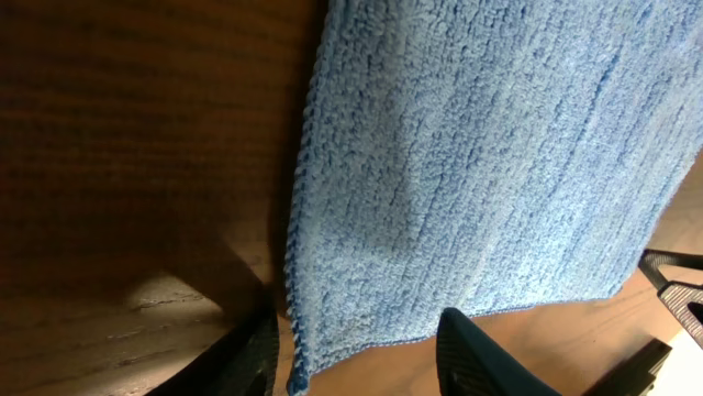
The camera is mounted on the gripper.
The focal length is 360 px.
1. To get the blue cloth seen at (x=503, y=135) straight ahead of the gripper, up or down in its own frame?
Up
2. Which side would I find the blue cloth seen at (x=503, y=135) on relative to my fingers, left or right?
Right
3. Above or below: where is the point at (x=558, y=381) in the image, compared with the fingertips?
Below
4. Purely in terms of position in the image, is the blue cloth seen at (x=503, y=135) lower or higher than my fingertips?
Higher
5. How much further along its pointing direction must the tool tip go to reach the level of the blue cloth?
Roughly 0.043 m
